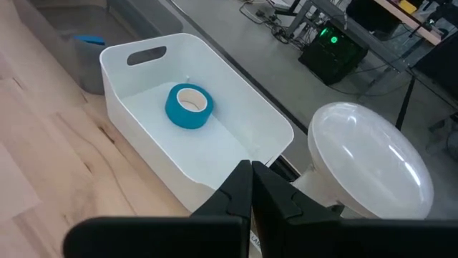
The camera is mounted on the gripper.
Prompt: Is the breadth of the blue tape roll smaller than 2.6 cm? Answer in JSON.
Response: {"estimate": false}

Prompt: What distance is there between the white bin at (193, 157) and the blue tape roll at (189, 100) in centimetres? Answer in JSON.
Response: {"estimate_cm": 7.9}

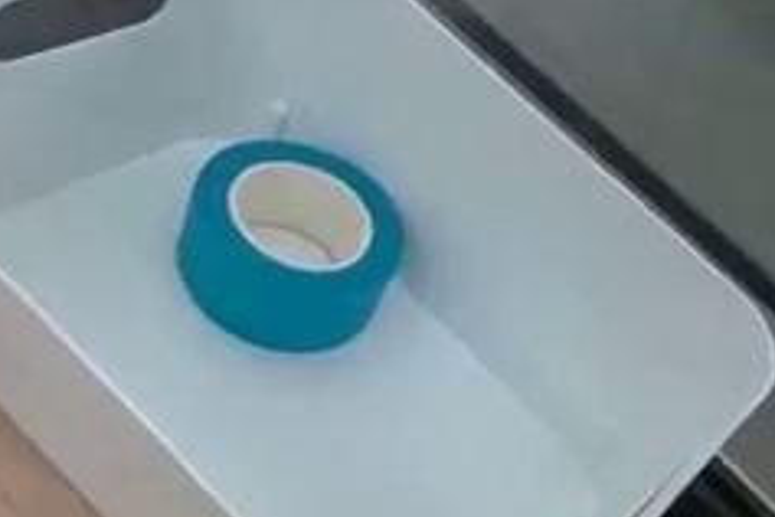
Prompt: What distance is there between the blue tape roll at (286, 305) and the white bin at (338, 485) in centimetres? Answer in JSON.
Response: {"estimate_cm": 5.2}

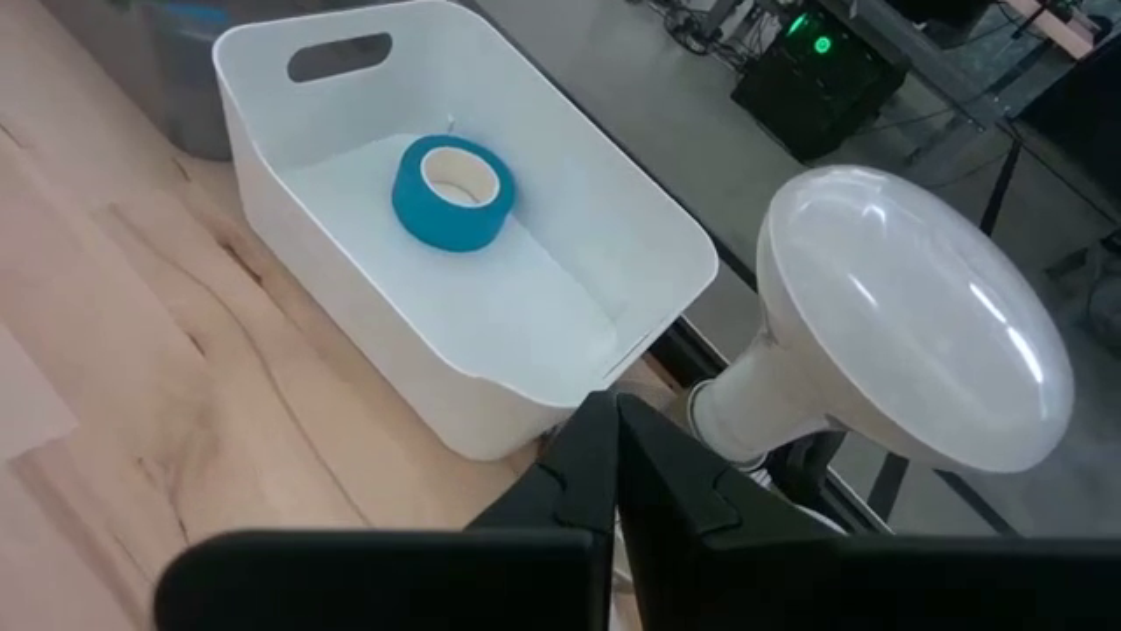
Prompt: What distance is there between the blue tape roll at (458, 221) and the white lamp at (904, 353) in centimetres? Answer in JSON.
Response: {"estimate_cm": 21.4}

